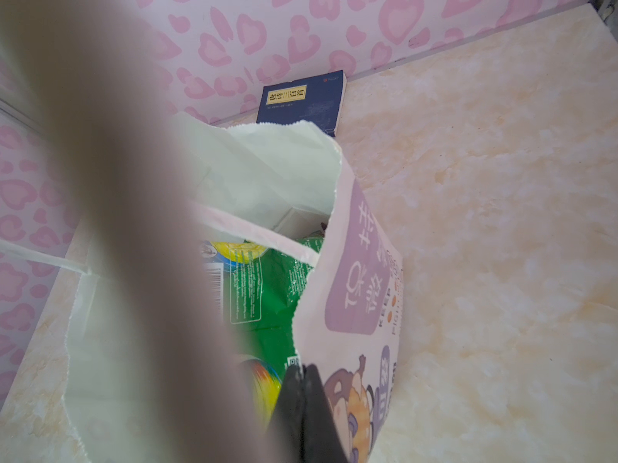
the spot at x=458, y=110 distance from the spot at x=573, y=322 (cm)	29.9
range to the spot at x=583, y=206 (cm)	31.0
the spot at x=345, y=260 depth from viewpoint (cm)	11.3
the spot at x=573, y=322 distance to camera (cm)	27.4
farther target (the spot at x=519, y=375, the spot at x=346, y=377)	spot at x=519, y=375
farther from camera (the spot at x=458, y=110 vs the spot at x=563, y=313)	spot at x=458, y=110
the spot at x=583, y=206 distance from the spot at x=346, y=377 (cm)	36.5
